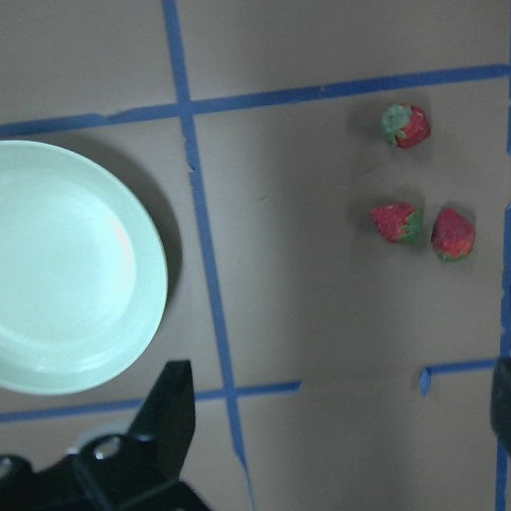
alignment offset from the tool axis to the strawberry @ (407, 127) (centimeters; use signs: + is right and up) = (+5, +8)
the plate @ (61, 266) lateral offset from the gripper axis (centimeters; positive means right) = -21
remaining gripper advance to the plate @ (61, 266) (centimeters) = 22
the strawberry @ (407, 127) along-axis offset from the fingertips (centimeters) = 20
